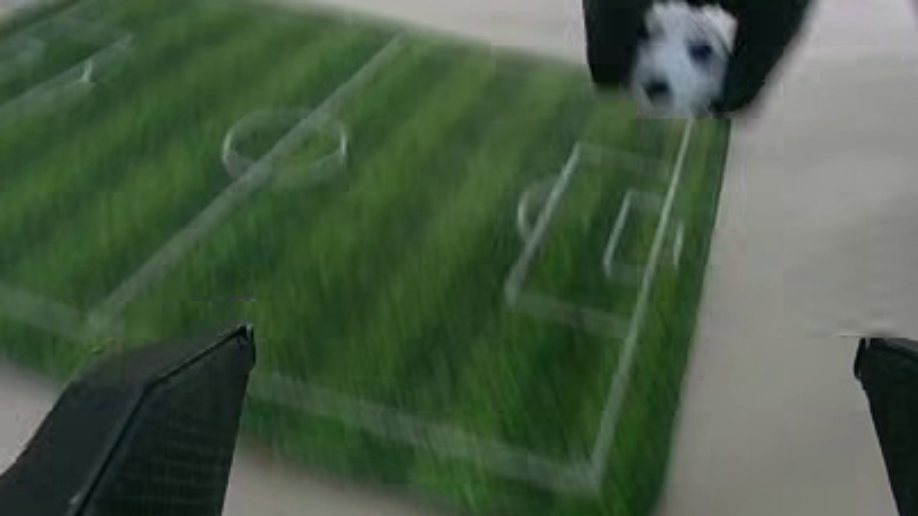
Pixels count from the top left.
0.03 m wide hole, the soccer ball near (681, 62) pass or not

yes

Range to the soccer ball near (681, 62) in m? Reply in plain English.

About 0.192 m.

